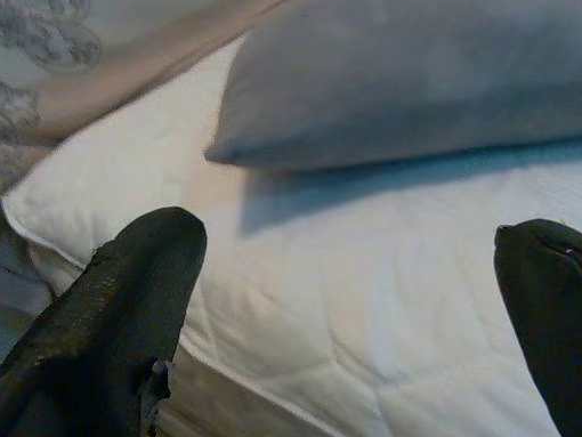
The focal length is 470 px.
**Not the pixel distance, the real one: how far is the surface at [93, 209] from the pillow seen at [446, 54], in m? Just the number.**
0.416

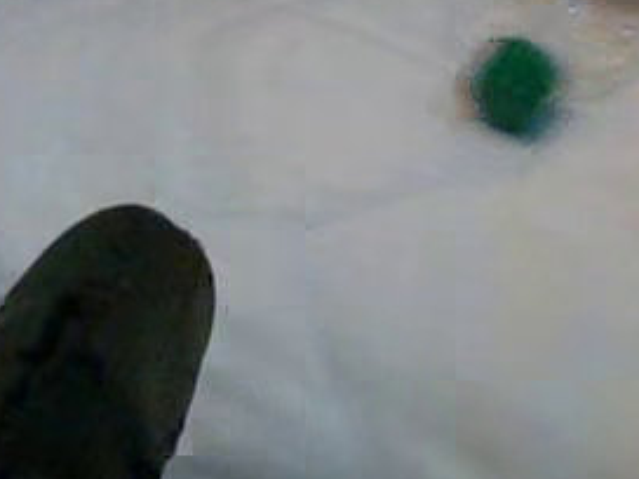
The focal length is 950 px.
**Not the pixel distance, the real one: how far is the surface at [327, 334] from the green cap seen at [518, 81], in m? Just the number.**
0.103

